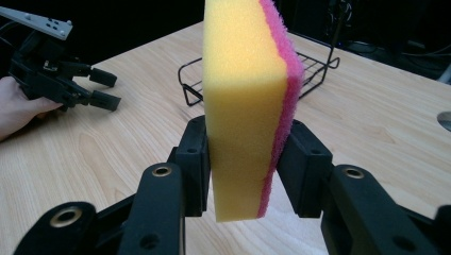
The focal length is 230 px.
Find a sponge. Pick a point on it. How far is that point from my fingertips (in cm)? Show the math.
Where the fingertips would meet: at (243, 140), depth ≈ 11.2 cm
Sponge: at (252, 71), depth ≈ 5.7 cm
Forward = object depth - fingertip depth = 5.7 - 11.2 = -5.5 cm
Right of the fingertips ≈ -0.2 cm
Down from the fingertips ≈ -2.0 cm
Straight-line distance = √(forward² + right² + down²) = √((-5.5)² + (-0.2)² + (-2.0)²) = 5.9 cm
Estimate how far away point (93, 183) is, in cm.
27.4
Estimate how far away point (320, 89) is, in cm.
36.7
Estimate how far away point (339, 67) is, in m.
0.41
